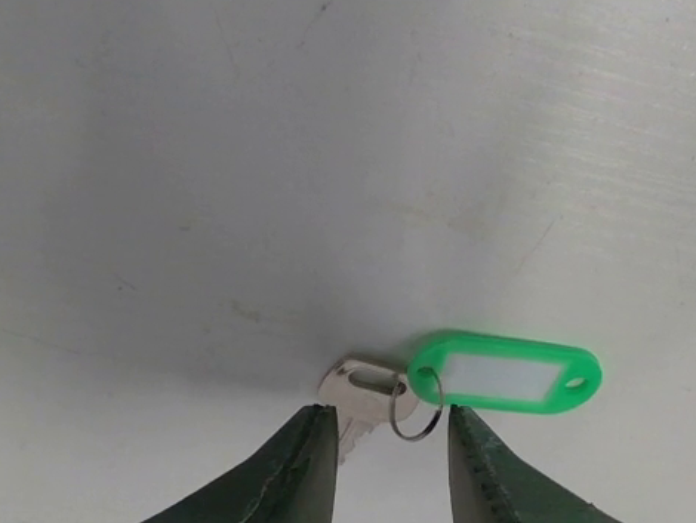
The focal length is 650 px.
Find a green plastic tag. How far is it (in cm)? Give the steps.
Location: (505, 374)
Edges: (411, 363), (599, 383)
Apparent span = √((599 - 411)² + (383 - 363)²) = 189 px
Actual span ≈ 4.8 cm
Depth = focal length × actual span / apparent span = 650 × 4.8 / 189 = 16.5 cm
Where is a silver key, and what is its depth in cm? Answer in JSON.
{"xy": [356, 385], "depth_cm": 16.0}
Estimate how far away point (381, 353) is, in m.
0.15
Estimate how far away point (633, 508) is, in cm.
21.1
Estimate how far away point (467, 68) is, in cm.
10.3
